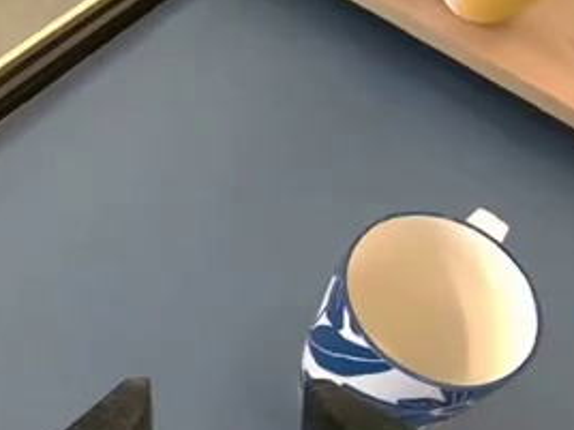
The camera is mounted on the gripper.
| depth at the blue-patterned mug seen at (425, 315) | 330 mm |
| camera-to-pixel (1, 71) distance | 428 mm |
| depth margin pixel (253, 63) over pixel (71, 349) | 158 mm |
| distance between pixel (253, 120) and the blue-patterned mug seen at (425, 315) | 200 mm |
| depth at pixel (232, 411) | 352 mm |
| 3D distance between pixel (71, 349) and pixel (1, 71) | 193 mm |
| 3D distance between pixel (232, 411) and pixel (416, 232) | 130 mm |
